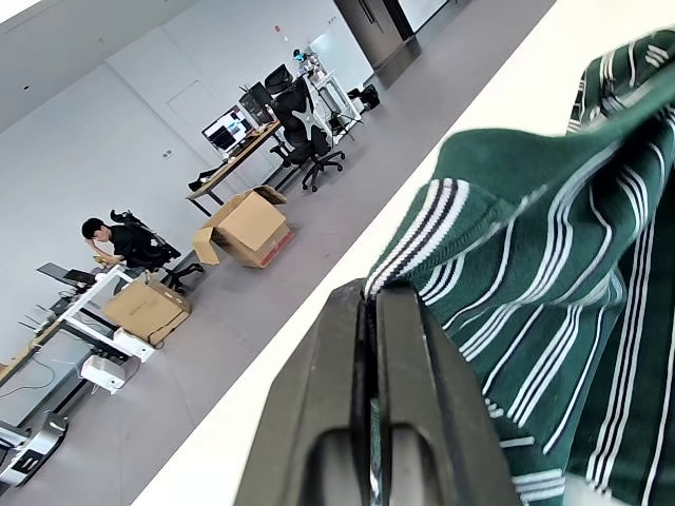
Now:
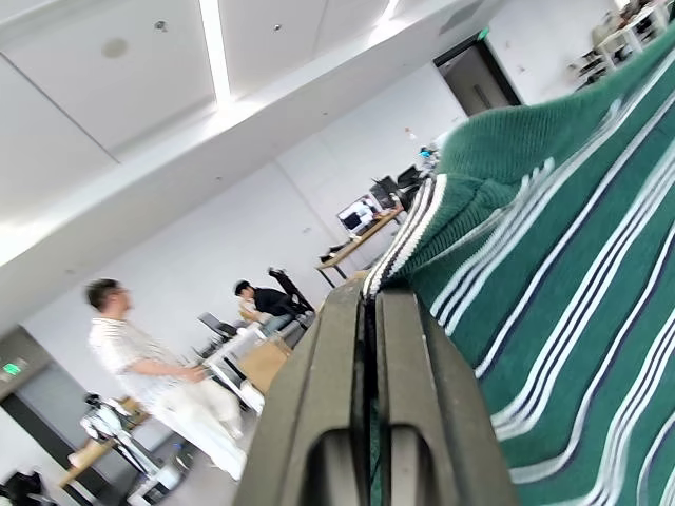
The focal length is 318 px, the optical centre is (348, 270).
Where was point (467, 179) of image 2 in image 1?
moved
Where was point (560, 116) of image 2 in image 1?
on the gripper
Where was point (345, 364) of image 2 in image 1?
on the gripper
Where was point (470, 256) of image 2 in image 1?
moved
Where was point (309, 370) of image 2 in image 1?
on the gripper
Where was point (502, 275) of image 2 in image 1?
moved
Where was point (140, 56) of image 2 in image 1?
out of view
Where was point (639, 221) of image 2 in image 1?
out of view
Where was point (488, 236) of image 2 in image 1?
moved
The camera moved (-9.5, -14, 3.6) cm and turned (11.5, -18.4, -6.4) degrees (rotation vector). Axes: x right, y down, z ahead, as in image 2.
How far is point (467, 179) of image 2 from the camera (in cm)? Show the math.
Match in image 1: it moved, so can't triangulate
Estimated depth ~ 8.7 cm
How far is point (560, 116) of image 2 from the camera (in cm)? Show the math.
Match in image 1: it moves with the camera, so can't triangulate
Estimated depth ~ 8.6 cm
